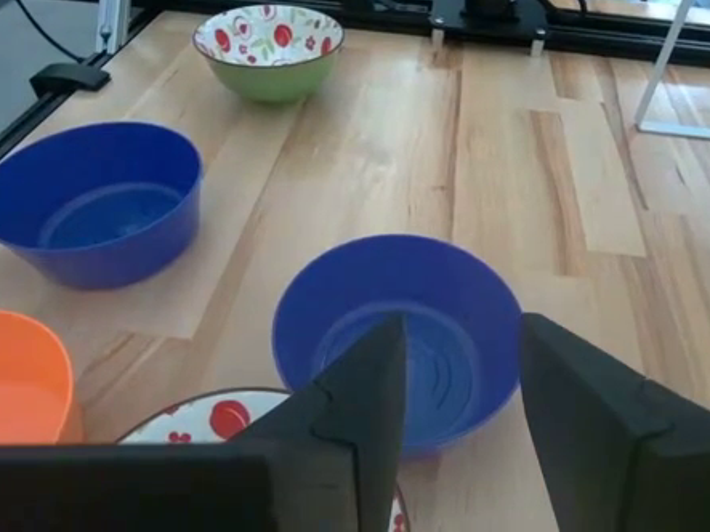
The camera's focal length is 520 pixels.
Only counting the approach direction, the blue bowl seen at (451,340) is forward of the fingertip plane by 16 cm.
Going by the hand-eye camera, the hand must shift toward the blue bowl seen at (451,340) down.
